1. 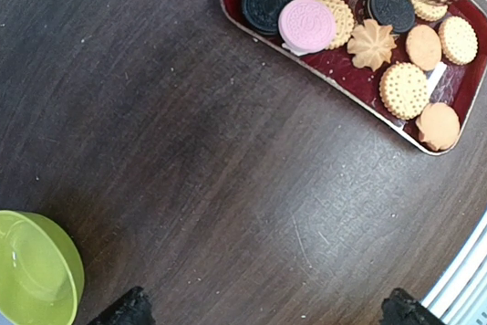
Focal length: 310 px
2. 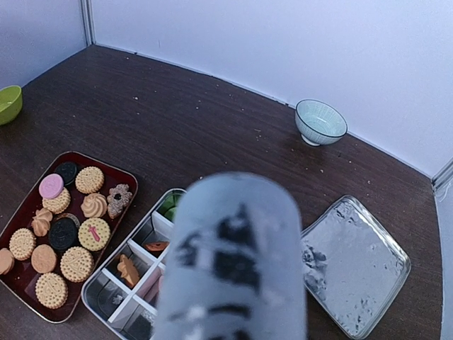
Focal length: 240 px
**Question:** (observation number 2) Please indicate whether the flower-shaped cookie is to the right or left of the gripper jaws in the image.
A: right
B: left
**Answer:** B: left

